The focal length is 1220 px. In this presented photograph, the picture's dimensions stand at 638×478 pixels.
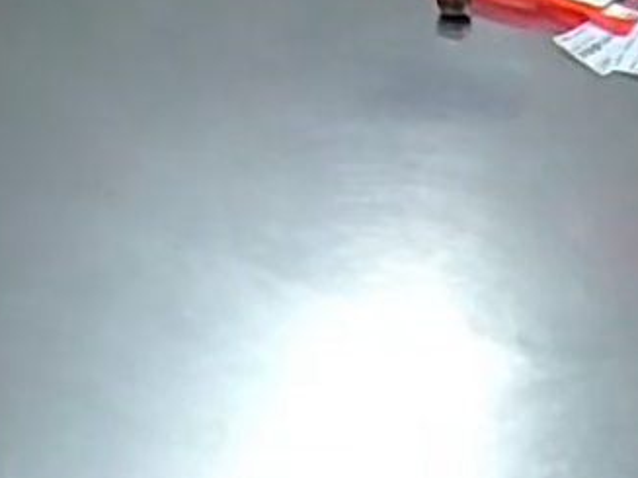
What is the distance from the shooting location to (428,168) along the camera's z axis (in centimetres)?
63.9

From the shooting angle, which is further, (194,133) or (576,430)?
(194,133)

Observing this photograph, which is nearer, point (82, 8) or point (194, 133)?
point (194, 133)

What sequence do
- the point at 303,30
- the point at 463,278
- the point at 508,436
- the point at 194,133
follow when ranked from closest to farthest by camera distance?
the point at 508,436 → the point at 463,278 → the point at 194,133 → the point at 303,30

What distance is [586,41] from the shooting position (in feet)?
2.32

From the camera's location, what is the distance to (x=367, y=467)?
1.695ft

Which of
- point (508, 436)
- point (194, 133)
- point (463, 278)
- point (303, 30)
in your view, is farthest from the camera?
point (303, 30)

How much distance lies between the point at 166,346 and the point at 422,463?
135 mm

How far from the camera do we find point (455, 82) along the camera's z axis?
0.69 metres

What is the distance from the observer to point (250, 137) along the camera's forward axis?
0.68m

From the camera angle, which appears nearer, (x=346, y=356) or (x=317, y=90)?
(x=346, y=356)

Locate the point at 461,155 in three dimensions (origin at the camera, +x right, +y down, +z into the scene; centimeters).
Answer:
(7.5, -4.5, 64.4)

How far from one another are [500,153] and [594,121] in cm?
5.9

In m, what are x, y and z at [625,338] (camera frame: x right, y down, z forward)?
(0.140, 0.045, 0.568)

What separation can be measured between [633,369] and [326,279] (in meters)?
0.15

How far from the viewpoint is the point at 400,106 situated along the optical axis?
0.68 metres

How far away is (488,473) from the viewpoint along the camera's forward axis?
51.5 centimetres

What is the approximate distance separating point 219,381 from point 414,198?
0.14 metres

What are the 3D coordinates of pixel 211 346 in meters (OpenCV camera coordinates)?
(-0.050, 0.050, 0.574)

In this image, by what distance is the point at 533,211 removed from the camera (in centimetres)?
61.0

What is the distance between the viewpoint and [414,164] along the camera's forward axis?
643 mm

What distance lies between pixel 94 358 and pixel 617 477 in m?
0.24

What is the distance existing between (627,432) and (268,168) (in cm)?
23.3
